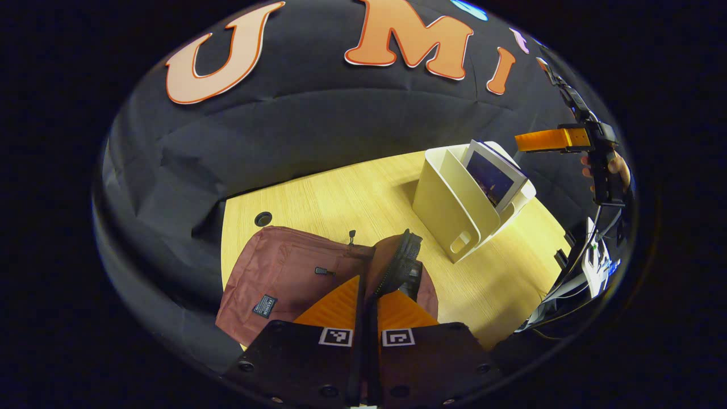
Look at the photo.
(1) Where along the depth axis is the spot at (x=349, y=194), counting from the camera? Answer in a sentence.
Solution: It's roughly 52.0 centimetres from the lens.
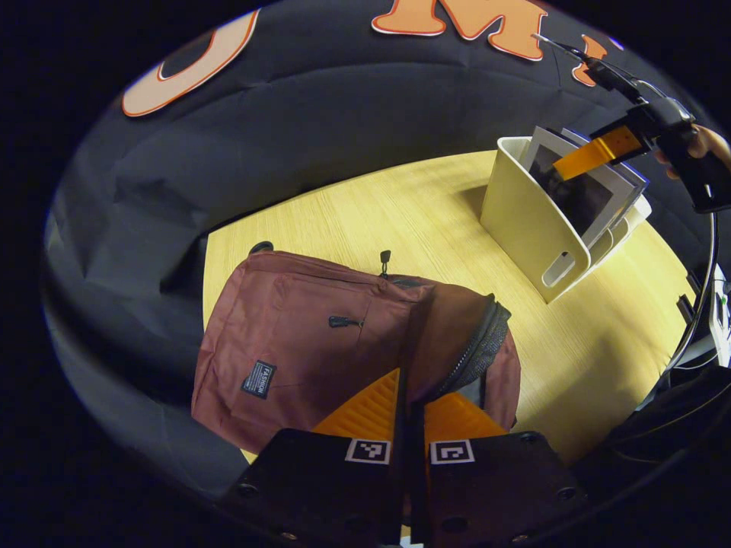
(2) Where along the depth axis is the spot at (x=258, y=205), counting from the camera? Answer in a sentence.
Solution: It's roughly 48.1 centimetres from the lens.
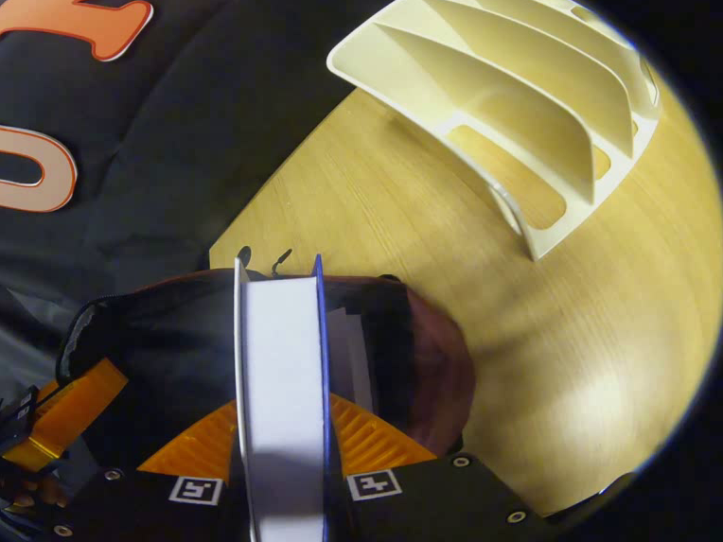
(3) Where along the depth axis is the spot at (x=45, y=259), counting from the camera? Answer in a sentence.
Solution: It's roughly 40.0 centimetres from the lens.
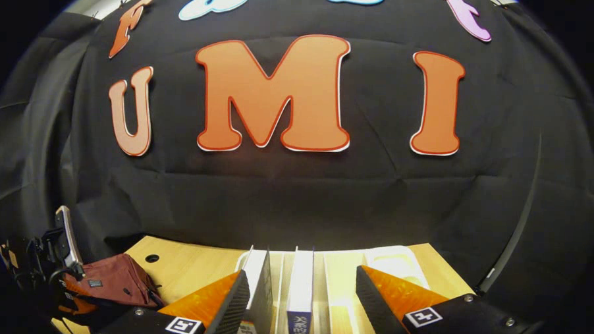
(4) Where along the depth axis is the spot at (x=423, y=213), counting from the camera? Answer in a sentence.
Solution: It's roughly 51.1 centimetres from the lens.
